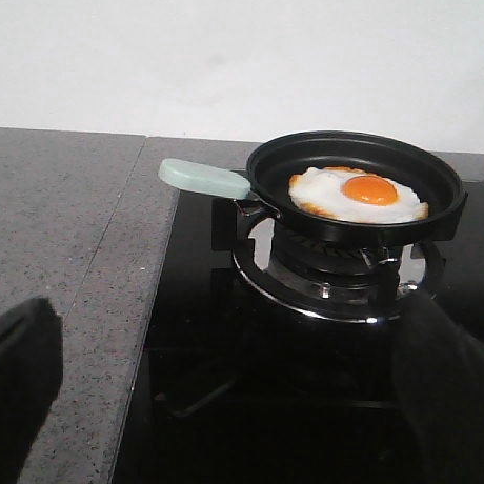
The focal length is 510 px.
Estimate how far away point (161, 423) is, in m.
0.300
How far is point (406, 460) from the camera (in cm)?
28.9
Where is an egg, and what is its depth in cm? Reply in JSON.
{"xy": [349, 195], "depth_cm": 40.2}
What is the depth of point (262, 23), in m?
0.612
